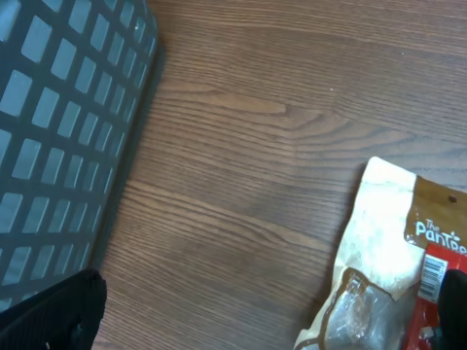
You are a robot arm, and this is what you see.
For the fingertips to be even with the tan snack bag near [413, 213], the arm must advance 16.3 cm.
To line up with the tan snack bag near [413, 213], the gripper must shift right.
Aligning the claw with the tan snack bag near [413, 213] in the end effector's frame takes 12.6 cm right and 7.9 cm down.
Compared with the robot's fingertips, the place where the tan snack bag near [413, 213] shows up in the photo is higher.
